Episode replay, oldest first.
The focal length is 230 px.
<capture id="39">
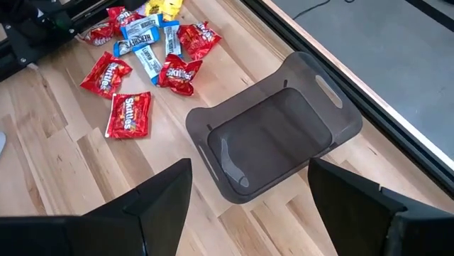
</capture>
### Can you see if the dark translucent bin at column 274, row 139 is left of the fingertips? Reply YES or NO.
NO

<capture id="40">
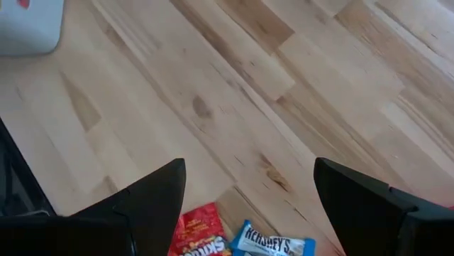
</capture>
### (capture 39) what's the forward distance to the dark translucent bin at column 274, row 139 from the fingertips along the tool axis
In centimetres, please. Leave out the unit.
24.0

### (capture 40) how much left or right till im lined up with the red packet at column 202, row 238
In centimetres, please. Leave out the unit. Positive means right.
-4.5

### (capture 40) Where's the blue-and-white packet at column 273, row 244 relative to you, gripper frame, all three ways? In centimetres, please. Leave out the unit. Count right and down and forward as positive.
(3.5, 15.0, 9.2)

